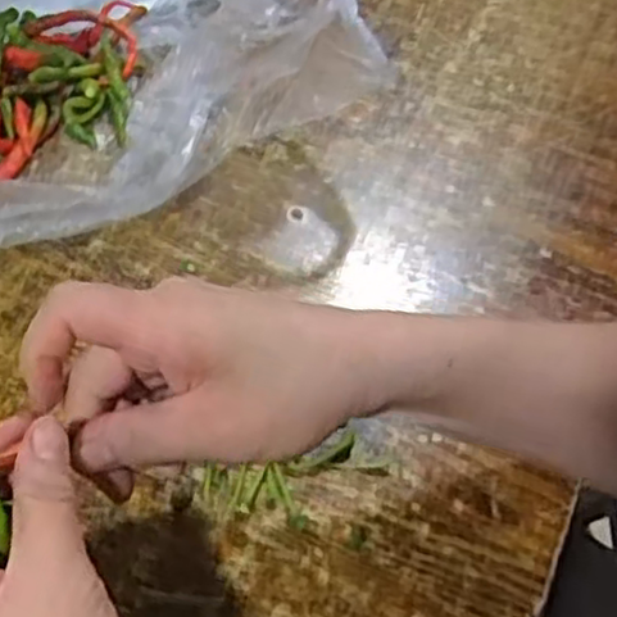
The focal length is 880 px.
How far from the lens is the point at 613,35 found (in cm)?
64.7

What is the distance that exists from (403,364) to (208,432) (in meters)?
0.078

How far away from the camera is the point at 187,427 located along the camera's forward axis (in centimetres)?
32.8

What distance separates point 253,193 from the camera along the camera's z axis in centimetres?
53.3

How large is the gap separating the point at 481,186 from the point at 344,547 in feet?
0.786

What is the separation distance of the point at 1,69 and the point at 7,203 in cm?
13.9

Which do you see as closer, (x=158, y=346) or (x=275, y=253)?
(x=158, y=346)

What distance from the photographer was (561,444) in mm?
387

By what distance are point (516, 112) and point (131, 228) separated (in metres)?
0.268

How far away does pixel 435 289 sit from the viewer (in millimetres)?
502

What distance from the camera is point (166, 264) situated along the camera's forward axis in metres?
0.488

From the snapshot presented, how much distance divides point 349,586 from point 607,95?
0.376m

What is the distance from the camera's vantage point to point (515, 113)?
23.32 inches

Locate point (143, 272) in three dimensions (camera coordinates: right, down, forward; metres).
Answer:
(-0.092, -0.020, 0.482)

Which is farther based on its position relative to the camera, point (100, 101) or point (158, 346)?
point (100, 101)

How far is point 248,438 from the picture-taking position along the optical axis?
1.081 feet

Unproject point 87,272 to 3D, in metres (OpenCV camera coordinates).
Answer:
(-0.121, -0.019, 0.475)

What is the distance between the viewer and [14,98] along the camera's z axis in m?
0.522

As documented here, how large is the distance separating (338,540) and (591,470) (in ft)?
0.359

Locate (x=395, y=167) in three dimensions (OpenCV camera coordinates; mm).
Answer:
(53, -89, 554)
